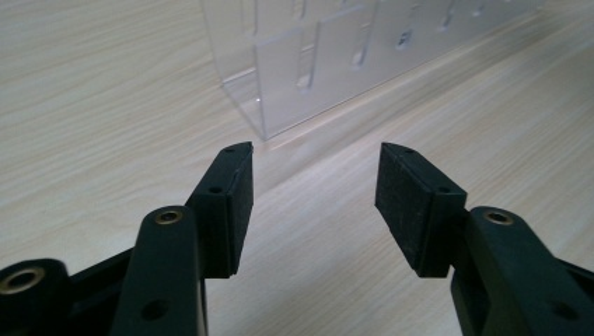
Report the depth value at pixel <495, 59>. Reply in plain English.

That's 0.242 meters.

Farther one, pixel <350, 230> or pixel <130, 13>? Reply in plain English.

It would be pixel <130, 13>.

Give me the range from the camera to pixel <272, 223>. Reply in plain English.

I'd say 0.162 meters.

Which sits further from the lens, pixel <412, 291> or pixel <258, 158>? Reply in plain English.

The more distant is pixel <258, 158>.

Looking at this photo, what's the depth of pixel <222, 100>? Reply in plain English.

The camera is 0.211 meters from pixel <222, 100>.

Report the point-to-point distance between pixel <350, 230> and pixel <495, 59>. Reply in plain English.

Best guess: 0.196 meters.

